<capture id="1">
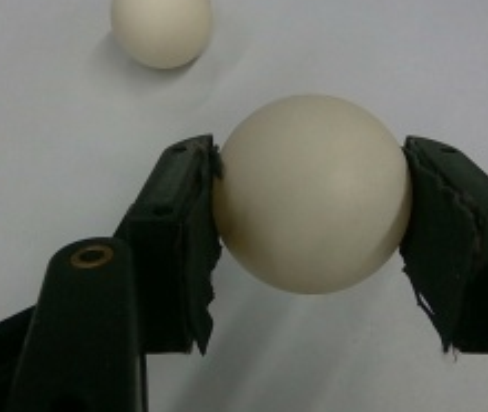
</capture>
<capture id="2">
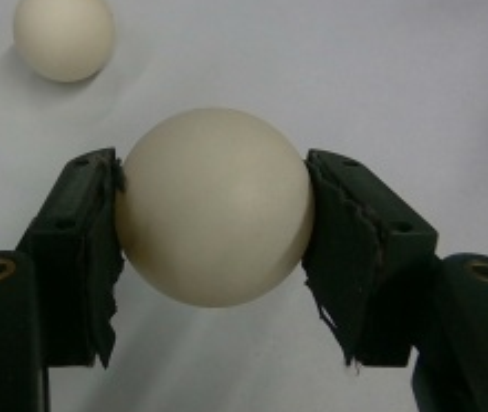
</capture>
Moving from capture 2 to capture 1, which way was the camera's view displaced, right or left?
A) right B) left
B
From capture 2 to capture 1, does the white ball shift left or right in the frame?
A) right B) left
A
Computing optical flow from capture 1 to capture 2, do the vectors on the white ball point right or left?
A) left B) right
A
